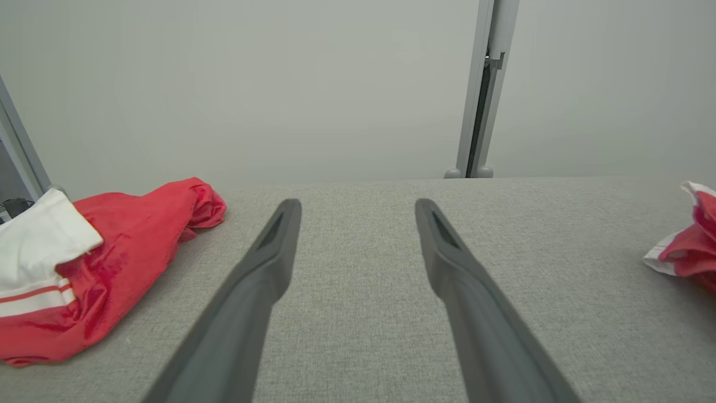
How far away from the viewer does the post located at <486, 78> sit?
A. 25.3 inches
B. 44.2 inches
A. 25.3 inches
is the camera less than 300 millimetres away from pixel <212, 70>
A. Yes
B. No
B. No
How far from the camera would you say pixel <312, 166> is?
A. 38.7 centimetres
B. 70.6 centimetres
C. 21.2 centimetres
B. 70.6 centimetres
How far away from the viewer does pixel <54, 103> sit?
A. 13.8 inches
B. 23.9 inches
B. 23.9 inches
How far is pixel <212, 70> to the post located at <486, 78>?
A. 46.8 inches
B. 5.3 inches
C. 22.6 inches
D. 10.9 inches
C. 22.6 inches
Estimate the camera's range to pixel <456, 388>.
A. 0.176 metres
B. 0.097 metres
A. 0.176 metres
